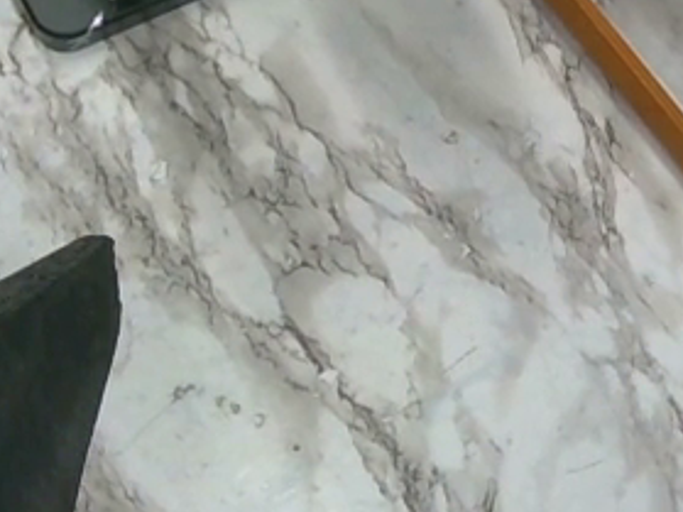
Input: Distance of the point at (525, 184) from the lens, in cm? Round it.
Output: 50
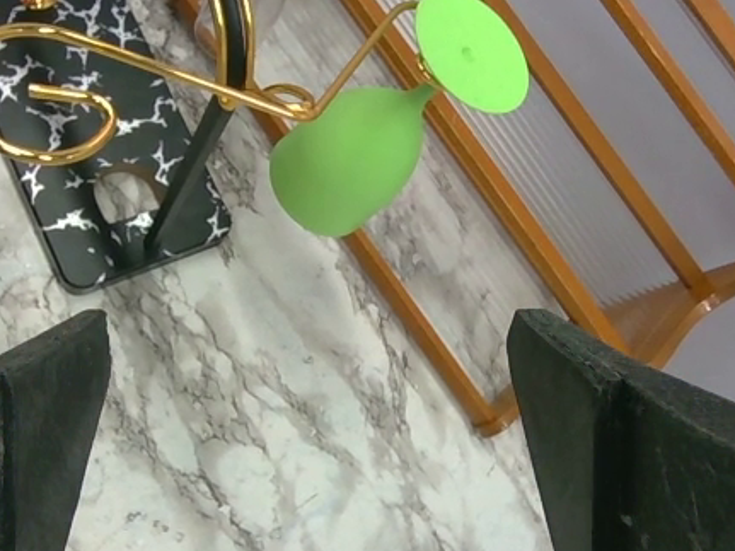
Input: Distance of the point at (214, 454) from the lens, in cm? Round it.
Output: 51
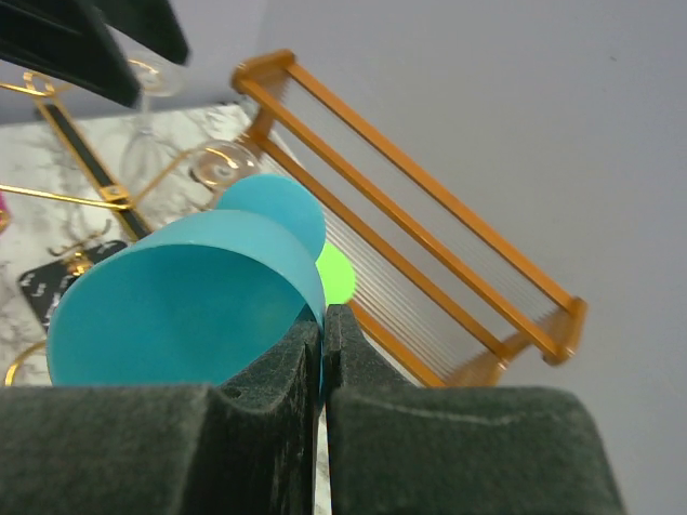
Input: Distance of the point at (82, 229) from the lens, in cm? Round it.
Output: 63
